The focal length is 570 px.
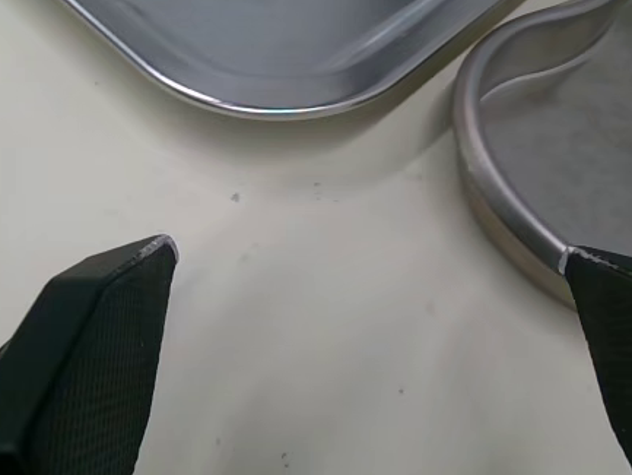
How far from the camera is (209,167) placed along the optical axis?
0.165m

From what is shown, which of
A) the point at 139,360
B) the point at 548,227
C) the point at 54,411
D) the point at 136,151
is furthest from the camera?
the point at 136,151

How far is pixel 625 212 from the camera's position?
16.5 cm

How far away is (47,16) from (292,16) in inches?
3.23

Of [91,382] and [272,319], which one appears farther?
[272,319]

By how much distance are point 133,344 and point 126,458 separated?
1.5 cm

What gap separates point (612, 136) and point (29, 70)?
18.7 centimetres

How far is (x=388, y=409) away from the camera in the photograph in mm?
136

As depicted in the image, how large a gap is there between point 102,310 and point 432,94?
0.141m

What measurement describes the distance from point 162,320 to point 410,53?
102mm

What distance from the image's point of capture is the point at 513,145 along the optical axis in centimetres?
17.3

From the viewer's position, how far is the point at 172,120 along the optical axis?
0.561ft

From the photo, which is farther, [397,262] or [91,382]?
[397,262]

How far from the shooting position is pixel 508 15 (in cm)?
21.1

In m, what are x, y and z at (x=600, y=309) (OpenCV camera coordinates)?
(0.046, 0.012, 0.090)

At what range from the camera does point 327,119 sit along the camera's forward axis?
17.5cm

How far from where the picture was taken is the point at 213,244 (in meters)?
0.153

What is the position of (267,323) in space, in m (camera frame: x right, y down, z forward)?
(-0.012, 0.022, 0.144)

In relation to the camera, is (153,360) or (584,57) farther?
(584,57)

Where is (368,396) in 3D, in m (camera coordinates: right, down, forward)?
(0.012, 0.038, 0.137)

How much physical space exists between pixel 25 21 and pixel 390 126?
126 mm

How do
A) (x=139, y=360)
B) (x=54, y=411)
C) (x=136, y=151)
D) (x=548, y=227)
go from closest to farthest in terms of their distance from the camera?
(x=54, y=411) → (x=139, y=360) → (x=548, y=227) → (x=136, y=151)

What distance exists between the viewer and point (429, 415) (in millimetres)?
136
